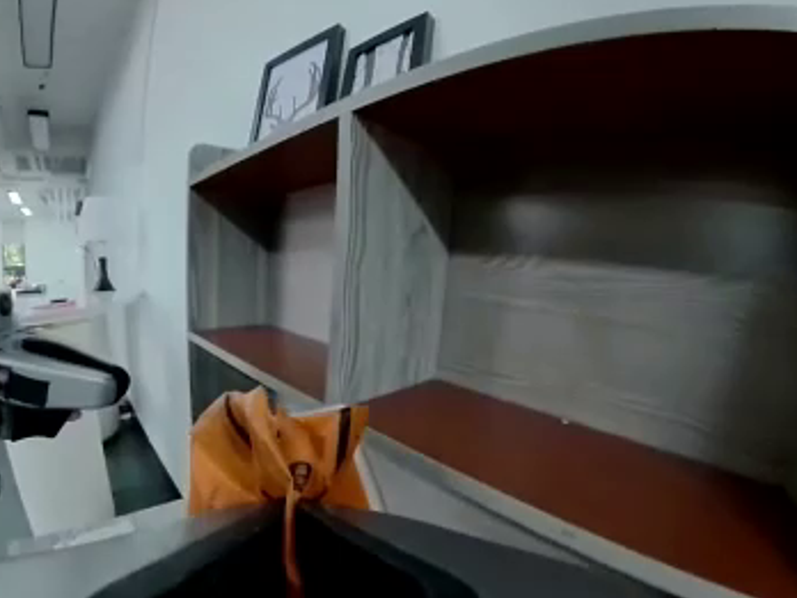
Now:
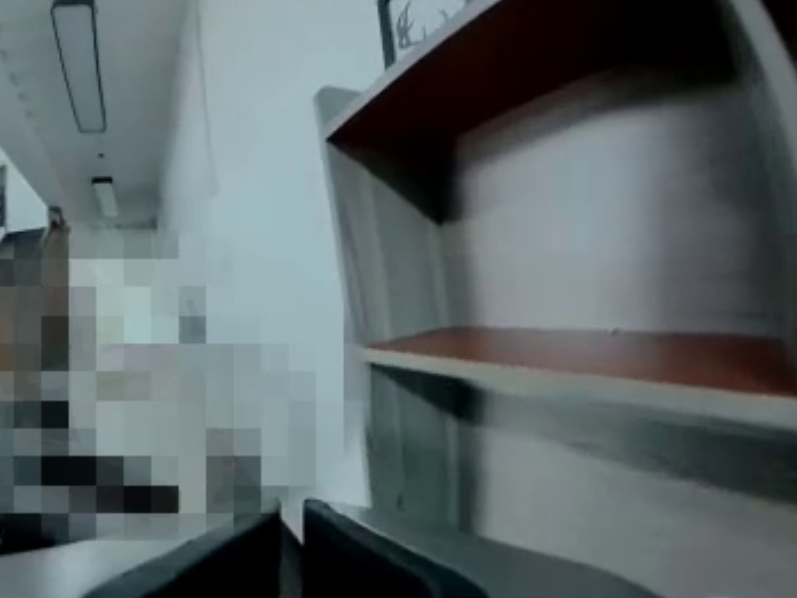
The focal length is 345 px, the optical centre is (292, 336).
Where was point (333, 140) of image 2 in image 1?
[195, 188]
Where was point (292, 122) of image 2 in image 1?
[202, 131]
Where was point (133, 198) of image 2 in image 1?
[67, 134]
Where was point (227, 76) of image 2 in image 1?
[168, 60]
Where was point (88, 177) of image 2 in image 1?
[24, 108]
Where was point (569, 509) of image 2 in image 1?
hidden
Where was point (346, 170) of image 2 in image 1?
[201, 211]
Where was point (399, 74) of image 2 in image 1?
[222, 171]
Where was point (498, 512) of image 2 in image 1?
hidden
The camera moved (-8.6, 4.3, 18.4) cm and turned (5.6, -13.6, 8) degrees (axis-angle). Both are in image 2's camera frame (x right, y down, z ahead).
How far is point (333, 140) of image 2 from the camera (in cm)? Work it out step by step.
In image 1: (195, 188)
Lens distortion: too large to triangulate
Depth ≈ 30.4 cm
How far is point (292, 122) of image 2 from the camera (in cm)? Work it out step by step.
In image 1: (202, 131)
Lens distortion: too large to triangulate
Depth ≈ 62.9 cm
